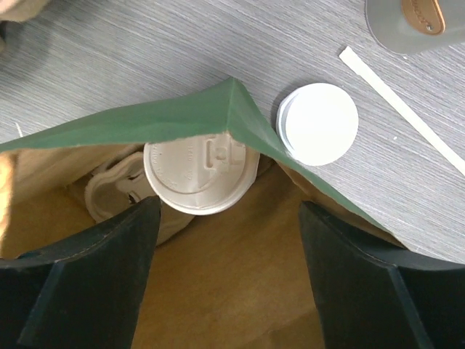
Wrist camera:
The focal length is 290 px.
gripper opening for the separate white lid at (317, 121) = 87 millimetres
